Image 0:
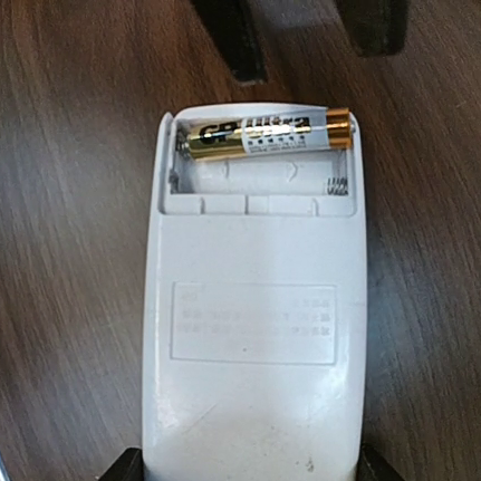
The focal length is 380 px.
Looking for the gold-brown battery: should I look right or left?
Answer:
Right
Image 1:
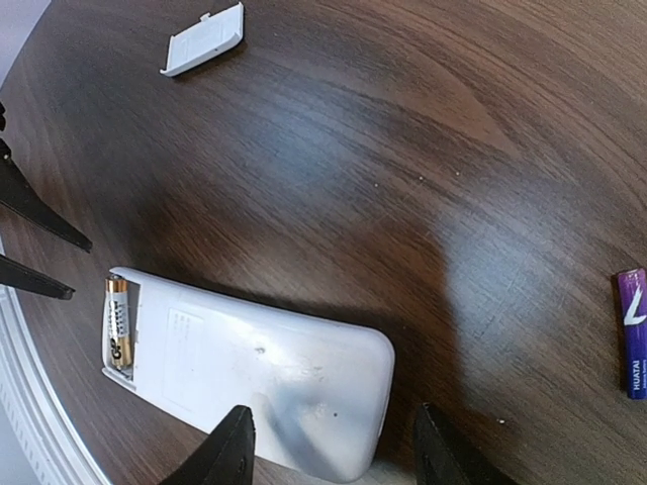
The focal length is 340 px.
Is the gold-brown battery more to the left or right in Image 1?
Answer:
Left
